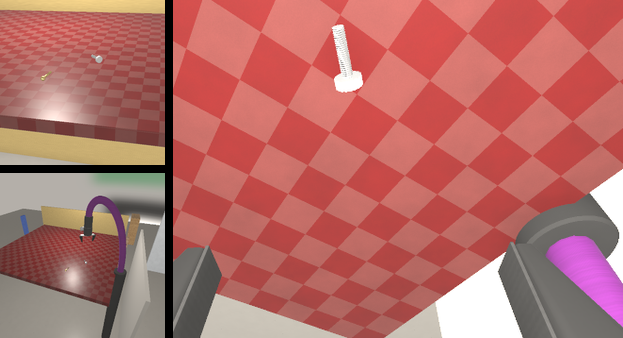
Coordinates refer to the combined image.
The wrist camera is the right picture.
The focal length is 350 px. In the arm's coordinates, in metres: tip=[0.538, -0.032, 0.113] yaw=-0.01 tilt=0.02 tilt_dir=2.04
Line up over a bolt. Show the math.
Bolt: pixel (347, 75)
Going straight down, the gripper lands at: (360, 44)
Offset right in the picture: about -0.009 m
Offset up in the picture: about -0.016 m
Picture right, in the arm's axes = (cos(yaw), sin(yaw)) = (cos(-0.01), sin(-0.01)) = (1.000, -0.010)
Picture up, in the arm's axes = (-sin(yaw), cos(yaw)) = (0.010, 1.000)
Move = offset right * picture right + offset up * picture up = -0.009 * (1.000, -0.010) + (-0.016) * (0.010, 1.000) = (-0.009, -0.016) m
Target = tip + move = (0.538, -0.032) + (-0.009, -0.016) = (0.529, -0.048) m
Distance to move = sqrt((-0.009)^2 + (-0.016)^2) = 0.018 m
Lined up before the move (within 0.02 m)? 0.018 < 0.02, so yes
